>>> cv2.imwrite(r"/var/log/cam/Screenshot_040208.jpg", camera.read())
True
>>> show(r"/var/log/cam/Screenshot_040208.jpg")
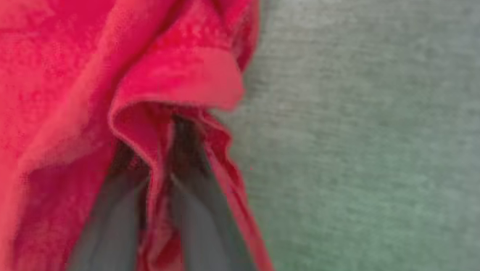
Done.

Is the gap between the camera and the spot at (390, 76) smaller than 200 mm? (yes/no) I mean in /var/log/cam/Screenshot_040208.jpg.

Yes

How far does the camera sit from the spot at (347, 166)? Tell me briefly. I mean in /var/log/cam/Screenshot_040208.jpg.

About 95 mm.

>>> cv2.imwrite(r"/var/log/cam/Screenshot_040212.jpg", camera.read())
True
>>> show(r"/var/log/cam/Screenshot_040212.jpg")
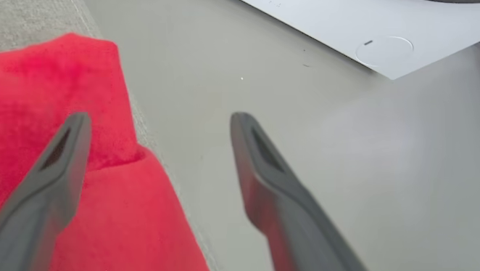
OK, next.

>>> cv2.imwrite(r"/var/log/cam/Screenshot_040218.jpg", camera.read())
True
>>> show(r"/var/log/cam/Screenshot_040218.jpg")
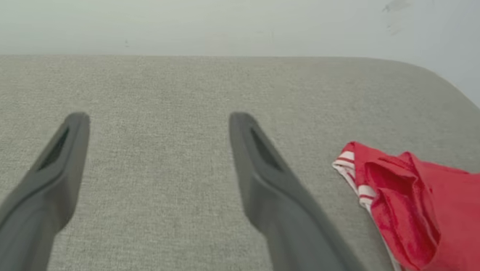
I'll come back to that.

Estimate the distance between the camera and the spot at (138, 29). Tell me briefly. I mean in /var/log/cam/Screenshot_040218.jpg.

Approximately 624 mm.

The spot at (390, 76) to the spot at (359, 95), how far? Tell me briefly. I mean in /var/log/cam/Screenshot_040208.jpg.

My estimate is 8 mm.

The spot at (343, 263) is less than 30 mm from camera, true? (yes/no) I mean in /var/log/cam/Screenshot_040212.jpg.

No

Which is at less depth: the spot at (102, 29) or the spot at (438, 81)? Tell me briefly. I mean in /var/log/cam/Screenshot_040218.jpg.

The spot at (438, 81) is closest.

